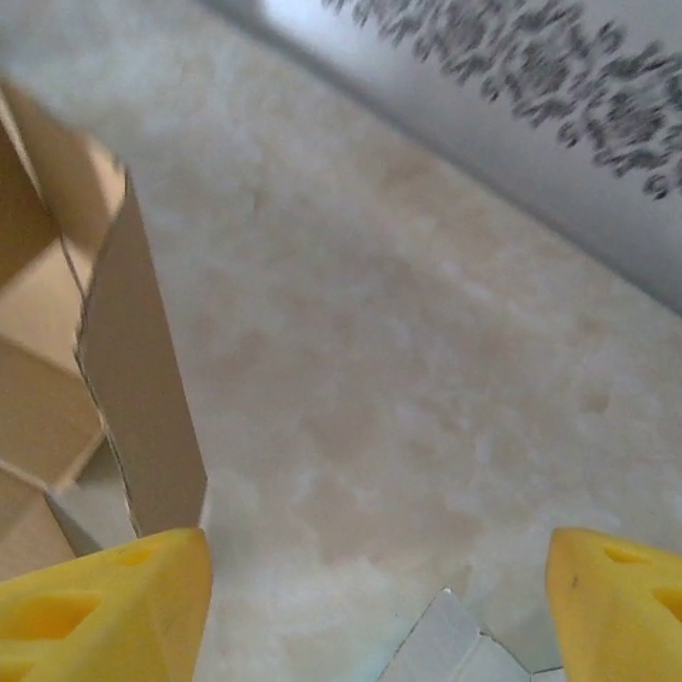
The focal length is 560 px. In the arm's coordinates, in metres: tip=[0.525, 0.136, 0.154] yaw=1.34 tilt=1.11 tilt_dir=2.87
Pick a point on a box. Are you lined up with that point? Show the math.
Box: pixel (50, 365)
Going straight down, the gripper lands at: (348, 673)
Error right in the picture ≈ -0.145 m
Error up in the picture ≈ 0.125 m
Picture right, in the arm's axes = (cos(yaw), sin(yaw)) = (cos(1.34), sin(1.34)) = (0.229, 0.973)
Picture up, in the arm's axes = (-sin(yaw), cos(yaw)) = (-0.973, 0.229)
Move = error right × picture right + error up × picture up = -0.145 × (0.229, 0.973) + 0.125 × (-0.973, 0.229) = (-0.155, -0.112) m
Goal = tip + move = (0.525, 0.136) + (-0.155, -0.112) = (0.370, 0.024) m
Distance to move = √((-0.155)² + (-0.112)²) = 0.191 m
Lined up (within 0.02 m)? 0.191 ≥ 0.02, so no
